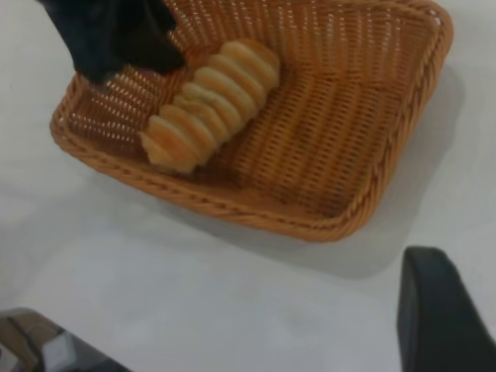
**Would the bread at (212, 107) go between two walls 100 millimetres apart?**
Yes

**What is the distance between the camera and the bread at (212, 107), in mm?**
504 millimetres

